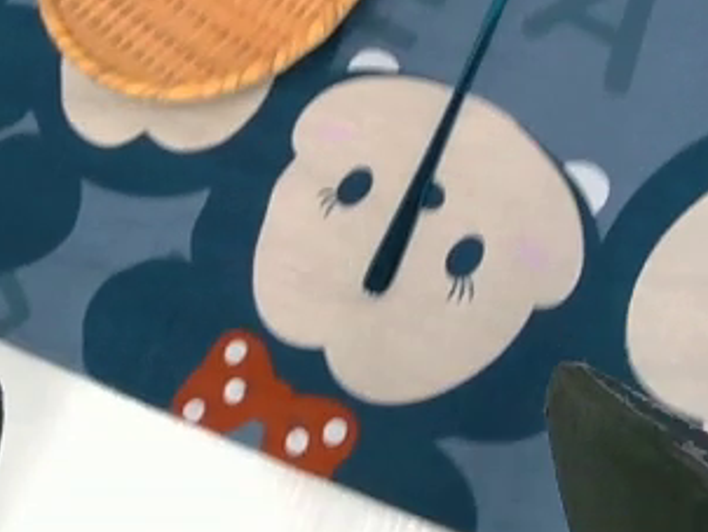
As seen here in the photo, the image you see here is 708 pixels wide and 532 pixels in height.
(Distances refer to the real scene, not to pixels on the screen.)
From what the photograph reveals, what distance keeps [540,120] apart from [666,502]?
283 millimetres

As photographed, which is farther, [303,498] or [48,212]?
[48,212]

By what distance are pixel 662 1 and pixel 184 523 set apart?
0.939ft

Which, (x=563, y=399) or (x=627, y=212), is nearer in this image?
(x=563, y=399)

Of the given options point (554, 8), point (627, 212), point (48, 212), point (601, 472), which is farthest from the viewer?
point (48, 212)

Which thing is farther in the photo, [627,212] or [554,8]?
[554,8]

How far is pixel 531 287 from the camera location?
1.181 feet

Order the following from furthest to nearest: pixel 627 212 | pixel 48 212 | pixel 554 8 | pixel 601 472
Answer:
pixel 48 212
pixel 554 8
pixel 627 212
pixel 601 472

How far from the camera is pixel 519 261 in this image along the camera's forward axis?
0.36 m

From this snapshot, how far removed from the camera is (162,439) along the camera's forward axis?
15.11 inches

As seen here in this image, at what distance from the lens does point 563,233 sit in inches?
14.24

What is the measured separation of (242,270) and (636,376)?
163 millimetres

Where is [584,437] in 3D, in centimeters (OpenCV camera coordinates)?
(3.4, 2.5, 13.6)

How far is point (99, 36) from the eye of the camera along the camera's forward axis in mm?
422

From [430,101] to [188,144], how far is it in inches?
4.30

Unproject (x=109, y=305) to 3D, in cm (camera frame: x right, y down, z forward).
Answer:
(-10.9, 1.8, 40.3)

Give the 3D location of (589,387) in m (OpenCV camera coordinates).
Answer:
(0.035, 0.018, 0.138)

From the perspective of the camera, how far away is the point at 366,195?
1.266ft

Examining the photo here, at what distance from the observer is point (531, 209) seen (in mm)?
367

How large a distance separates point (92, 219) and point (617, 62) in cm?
23.7

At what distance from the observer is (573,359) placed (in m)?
0.35

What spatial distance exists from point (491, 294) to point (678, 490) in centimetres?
25.9

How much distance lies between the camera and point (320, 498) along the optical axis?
0.36m
